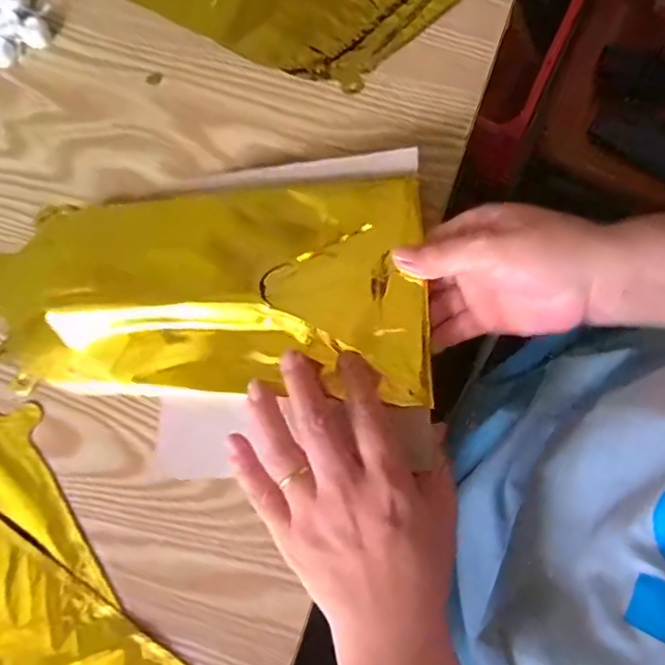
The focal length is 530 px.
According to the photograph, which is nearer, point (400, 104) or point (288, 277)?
point (288, 277)

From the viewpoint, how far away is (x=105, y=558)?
330 millimetres

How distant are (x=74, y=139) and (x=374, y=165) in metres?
0.219

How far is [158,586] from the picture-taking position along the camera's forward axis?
0.321m

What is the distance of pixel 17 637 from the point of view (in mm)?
322

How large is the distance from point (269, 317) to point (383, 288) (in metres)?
0.069

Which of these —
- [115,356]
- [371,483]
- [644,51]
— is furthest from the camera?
[644,51]

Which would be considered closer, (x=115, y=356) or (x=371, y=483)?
(x=371, y=483)

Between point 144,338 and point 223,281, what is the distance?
2.25 inches

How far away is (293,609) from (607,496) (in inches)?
7.11

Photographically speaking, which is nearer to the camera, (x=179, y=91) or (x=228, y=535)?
(x=228, y=535)

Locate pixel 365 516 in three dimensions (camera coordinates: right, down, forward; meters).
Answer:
(0.018, 0.088, 0.257)

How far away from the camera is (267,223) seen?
328 millimetres

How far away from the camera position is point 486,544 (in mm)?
358

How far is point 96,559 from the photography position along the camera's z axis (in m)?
0.331

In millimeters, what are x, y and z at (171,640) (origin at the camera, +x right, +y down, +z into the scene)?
(-85, 168, 312)

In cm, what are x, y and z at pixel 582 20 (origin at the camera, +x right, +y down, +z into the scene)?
(36.1, -45.0, 71.1)

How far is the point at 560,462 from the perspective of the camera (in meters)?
0.319

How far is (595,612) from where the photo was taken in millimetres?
218

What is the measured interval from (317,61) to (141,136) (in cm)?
13.5

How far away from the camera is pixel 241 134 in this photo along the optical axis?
382mm

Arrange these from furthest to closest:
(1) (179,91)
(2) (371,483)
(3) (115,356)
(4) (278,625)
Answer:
(1) (179,91) > (3) (115,356) > (4) (278,625) > (2) (371,483)

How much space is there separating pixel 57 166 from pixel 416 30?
10.70 inches
